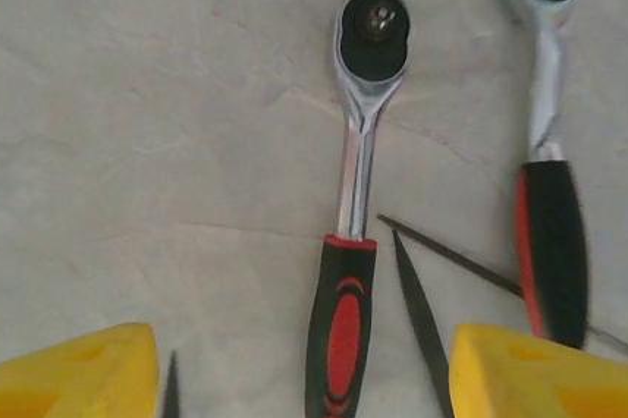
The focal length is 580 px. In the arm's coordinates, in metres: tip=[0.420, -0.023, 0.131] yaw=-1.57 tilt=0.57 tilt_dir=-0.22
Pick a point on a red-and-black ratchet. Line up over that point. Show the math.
Red-and-black ratchet: at (352, 269)
Where the gripper would land: (259, 272)
Error right in the image ≈ 0.028 m
Error up in the image ≈ 0.003 m
Image right, in the arm's axes = (cos(yaw), sin(yaw)) = (cos(-1.57), sin(-1.57)) = (0.001, -1.000)
Image up, in the arm's axes = (-sin(yaw), cos(yaw)) = (1.000, 0.001)
Move = error right × image right + error up × image up = 0.028 × (0.001, -1.000) + 0.003 × (1.000, 0.001) = (0.003, -0.028) m
New position = tip + move = (0.420, -0.023) + (0.003, -0.028) = (0.423, -0.051) m
Length of the move = √(0.003² + (-0.028)²) = 0.028 m
Lined up before moving (within 0.02 m)? 0.028 ≥ 0.02, so no
